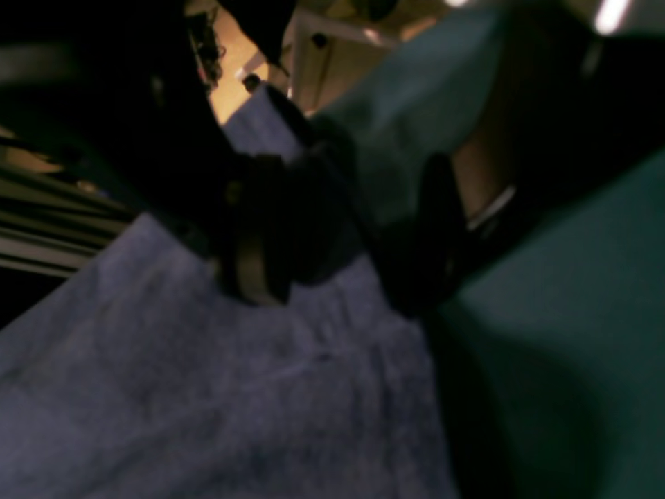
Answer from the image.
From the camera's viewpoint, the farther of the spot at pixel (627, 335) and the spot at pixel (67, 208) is the spot at pixel (67, 208).
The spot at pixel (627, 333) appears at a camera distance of 7.8 cm.
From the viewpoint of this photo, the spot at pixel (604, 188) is 8.6 cm away.
